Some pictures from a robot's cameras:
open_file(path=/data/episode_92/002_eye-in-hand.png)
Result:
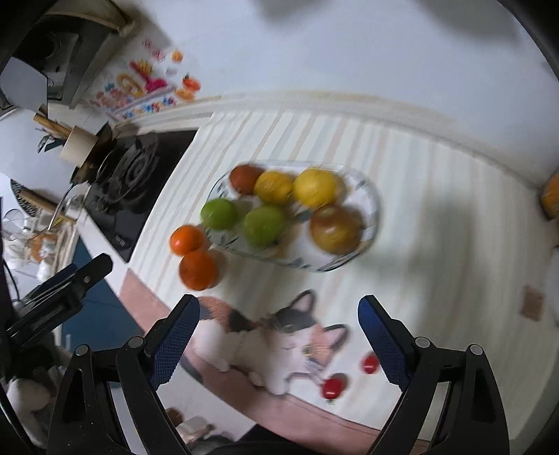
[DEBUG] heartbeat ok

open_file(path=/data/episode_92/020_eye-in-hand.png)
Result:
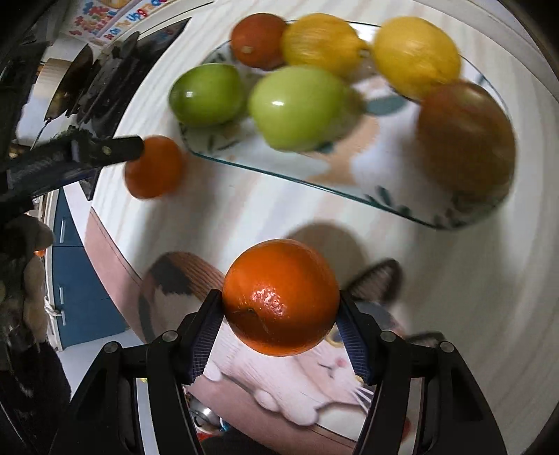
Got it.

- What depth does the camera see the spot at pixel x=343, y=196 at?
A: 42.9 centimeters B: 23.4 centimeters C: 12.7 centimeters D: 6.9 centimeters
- C
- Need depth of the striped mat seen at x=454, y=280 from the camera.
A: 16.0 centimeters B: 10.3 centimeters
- B
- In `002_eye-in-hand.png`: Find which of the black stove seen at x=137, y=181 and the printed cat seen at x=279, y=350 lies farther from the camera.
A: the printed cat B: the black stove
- B
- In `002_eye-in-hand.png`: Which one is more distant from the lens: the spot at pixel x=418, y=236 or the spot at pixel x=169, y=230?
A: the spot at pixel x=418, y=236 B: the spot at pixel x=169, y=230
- B
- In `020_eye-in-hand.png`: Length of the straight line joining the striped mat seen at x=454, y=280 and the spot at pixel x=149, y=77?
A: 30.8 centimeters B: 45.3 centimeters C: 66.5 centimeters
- B
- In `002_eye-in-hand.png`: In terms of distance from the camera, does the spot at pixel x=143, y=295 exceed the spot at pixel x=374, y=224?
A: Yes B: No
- A
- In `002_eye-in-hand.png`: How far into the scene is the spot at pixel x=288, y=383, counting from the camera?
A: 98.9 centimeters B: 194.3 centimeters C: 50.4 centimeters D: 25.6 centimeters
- D
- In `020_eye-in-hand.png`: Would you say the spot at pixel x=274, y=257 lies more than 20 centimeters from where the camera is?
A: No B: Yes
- A
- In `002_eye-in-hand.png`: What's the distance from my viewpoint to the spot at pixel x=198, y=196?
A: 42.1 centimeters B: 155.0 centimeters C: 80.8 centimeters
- A
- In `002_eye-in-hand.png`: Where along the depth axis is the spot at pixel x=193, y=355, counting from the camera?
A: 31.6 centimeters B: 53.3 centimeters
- A
